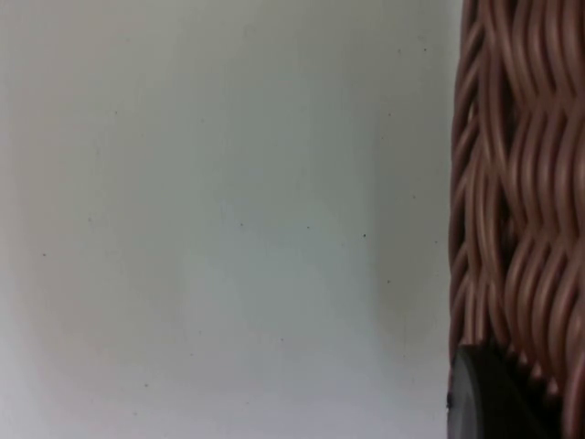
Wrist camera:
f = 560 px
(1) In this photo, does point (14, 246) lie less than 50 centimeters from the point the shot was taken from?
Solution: Yes
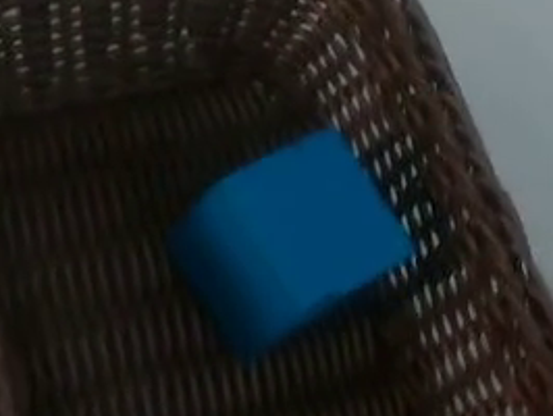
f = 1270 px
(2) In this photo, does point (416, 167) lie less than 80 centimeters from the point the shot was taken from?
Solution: Yes
